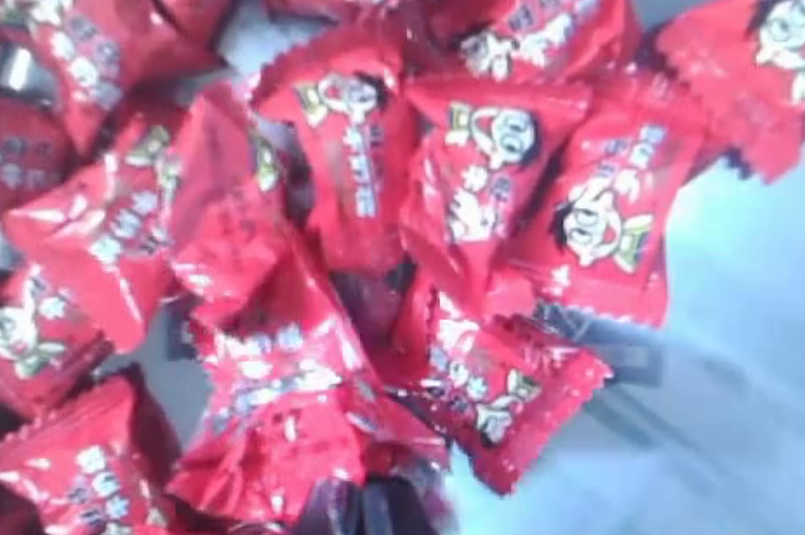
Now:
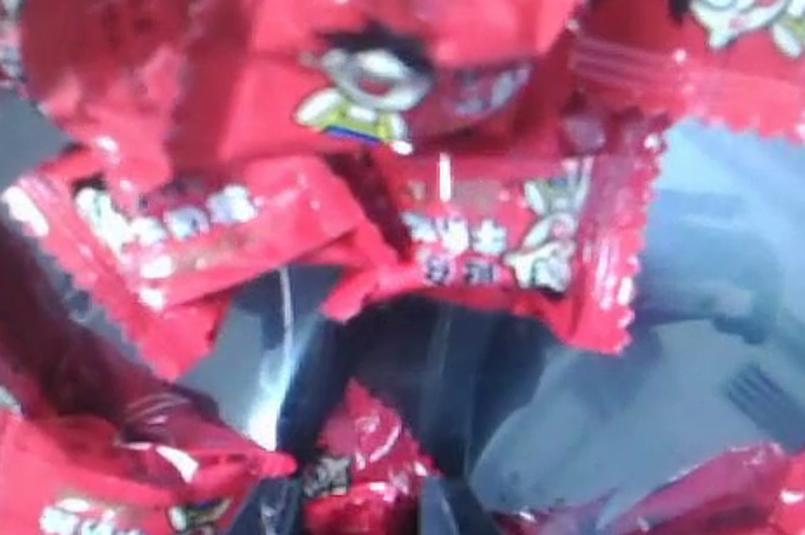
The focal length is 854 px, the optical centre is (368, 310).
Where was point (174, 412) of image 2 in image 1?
[269, 531]
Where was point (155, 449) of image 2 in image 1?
out of view
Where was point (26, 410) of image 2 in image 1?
[169, 527]
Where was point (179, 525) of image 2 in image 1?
out of view
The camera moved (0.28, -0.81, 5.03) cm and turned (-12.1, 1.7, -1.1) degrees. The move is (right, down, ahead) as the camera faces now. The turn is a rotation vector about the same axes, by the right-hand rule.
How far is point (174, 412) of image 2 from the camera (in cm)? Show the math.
Match in image 1: (269, 531)
Lens distortion: small
Corrected for the turn = (269, 531) rotated by (12.1, -1.7, 1.1) degrees = (244, 344)
Disparity in x = 244 - 174 = 70 px
Pixels from centre = 244 - 368 = -124 px
Depth = (focal length * move right - pixels from centre * move ahead) / disparity = (854 * 0.28 - (-124) * 5.03) / 70 = (239.12 - (-623.72)) / 70 = 862.84 / 70 = 12.3 cm
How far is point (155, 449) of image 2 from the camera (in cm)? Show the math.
Match in image 1: out of view, so can't triangulate
Estimated depth ≈ 12.1 cm
